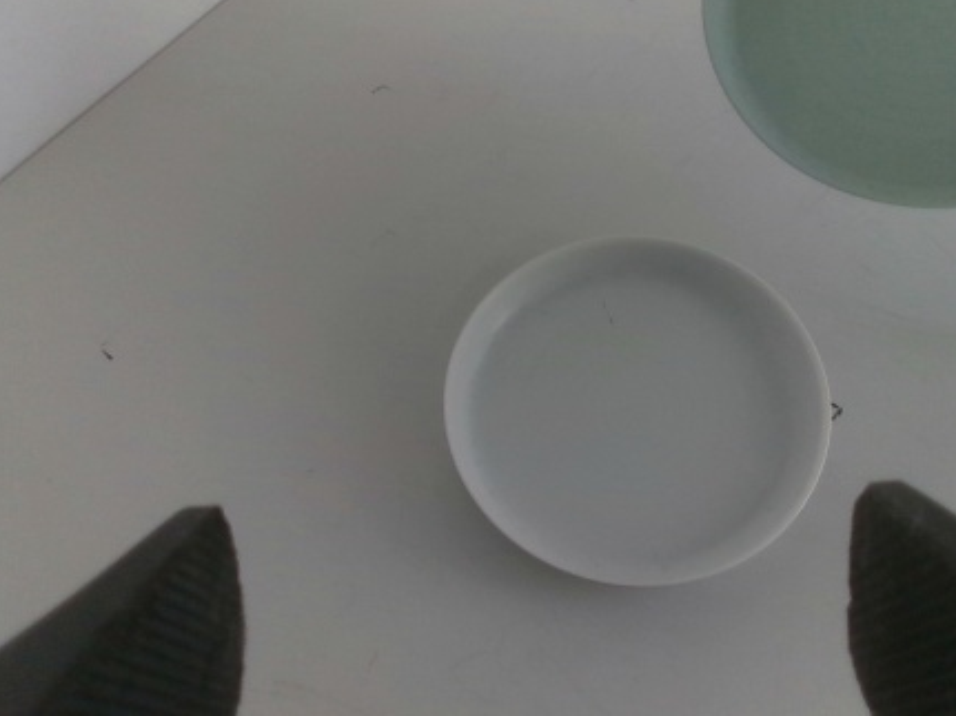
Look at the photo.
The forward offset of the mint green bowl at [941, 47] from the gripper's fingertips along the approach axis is 34.3 centimetres.
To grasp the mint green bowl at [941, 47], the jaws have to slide right.
